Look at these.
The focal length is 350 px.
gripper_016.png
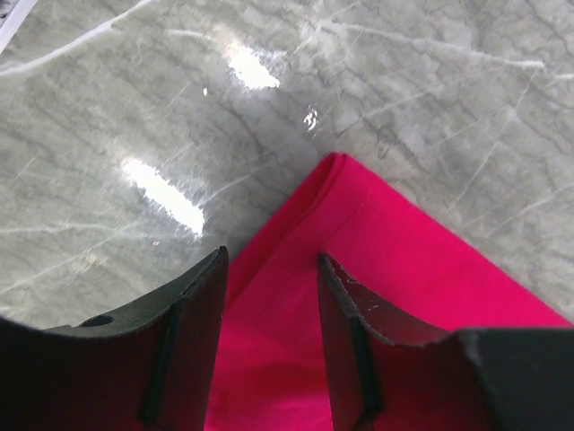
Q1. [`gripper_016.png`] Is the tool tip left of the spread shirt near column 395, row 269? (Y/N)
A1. Y.

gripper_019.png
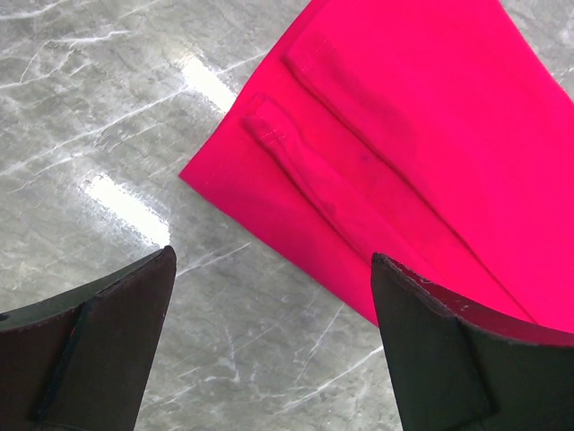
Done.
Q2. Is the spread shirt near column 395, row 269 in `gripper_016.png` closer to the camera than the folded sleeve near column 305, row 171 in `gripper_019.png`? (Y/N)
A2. Y.

